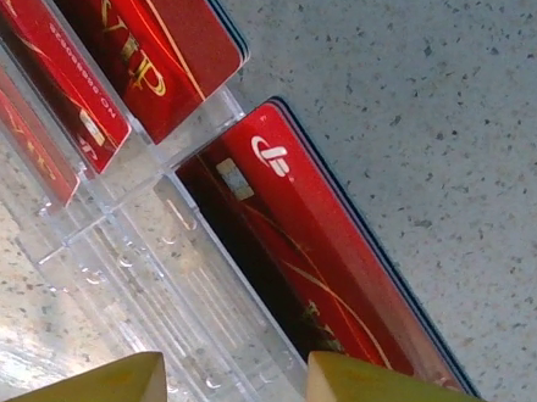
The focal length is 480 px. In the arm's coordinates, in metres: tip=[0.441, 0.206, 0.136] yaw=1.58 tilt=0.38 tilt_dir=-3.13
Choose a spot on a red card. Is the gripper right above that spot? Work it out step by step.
Red card: at (325, 255)
Spot straight below the gripper: (234, 256)
Gap right in the image ≈ 0.020 m
Gap up in the image ≈ 0.020 m
Image right, in the arm's axes = (cos(yaw), sin(yaw)) = (cos(1.58), sin(1.58)) = (-0.009, 1.000)
Image up, in the arm's axes = (-sin(yaw), cos(yaw)) = (-1.000, -0.009)
Move = gap right × image right + gap up × image up = 0.020 × (-0.009, 1.000) + 0.020 × (-1.000, -0.009) = (-0.020, 0.020) m
New position = tip + move = (0.441, 0.206) + (-0.020, 0.020) = (0.421, 0.226) m
Length of the move = √((-0.020)² + 0.020²) = 0.028 m
Lined up (within 0.02 m)? 0.028 ≥ 0.02, so no
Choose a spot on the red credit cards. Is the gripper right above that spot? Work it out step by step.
Red credit cards: at (111, 11)
Spot straight below the gripper: (234, 256)
Gap right in the image ≈ -0.030 m
Gap up in the image ≈ 0.079 m
Image right, in the arm's axes = (cos(yaw), sin(yaw)) = (cos(1.58), sin(1.58)) = (-0.009, 1.000)
Image up, in the arm's axes = (-sin(yaw), cos(yaw)) = (-1.000, -0.009)
Move = gap right × image right + gap up × image up = -0.030 × (-0.009, 1.000) + 0.079 × (-1.000, -0.009) = (-0.079, -0.031) m
New position = tip + move = (0.441, 0.206) + (-0.079, -0.031) = (0.362, 0.175) m
Length of the move = √((-0.079)² + (-0.031)²) = 0.085 m
Lined up (within 0.02 m)? 0.085 ≥ 0.02, so no
